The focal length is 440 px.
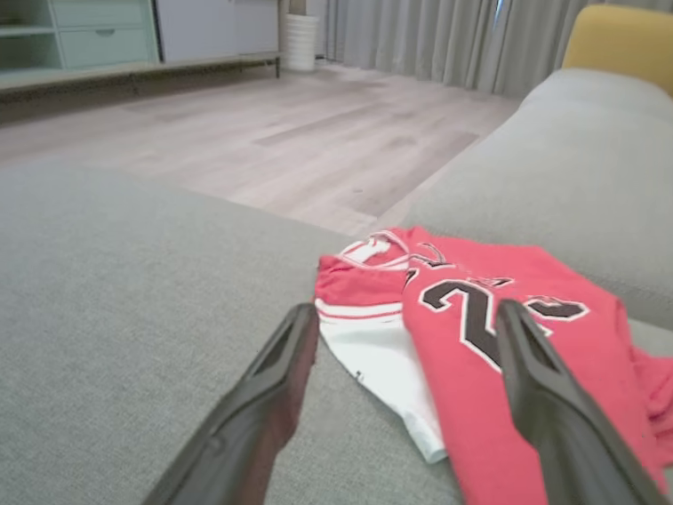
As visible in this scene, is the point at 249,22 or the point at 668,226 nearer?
the point at 668,226

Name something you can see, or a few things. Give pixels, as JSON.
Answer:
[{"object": "jersey", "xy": [490, 316]}]

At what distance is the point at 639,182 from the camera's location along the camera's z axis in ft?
2.08

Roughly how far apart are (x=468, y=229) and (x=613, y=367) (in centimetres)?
33.7

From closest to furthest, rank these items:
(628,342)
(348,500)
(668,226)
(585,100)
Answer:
1. (348,500)
2. (628,342)
3. (668,226)
4. (585,100)

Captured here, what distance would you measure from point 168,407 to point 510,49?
358.7cm

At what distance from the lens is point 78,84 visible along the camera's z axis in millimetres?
2483

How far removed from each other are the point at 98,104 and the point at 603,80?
2.24m

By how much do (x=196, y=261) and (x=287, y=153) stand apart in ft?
4.79

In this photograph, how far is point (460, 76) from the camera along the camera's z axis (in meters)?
3.40

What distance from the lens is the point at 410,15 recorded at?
3.43 meters

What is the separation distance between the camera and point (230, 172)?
1560 millimetres

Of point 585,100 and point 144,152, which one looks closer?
point 585,100

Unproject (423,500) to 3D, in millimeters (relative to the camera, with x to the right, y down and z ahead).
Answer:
(38, 110, 183)

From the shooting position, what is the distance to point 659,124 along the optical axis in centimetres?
106.7

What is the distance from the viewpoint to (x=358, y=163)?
1.72 metres

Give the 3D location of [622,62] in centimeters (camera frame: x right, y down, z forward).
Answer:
(148.0, -99.5, 213.3)

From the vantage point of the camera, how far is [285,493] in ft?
0.61
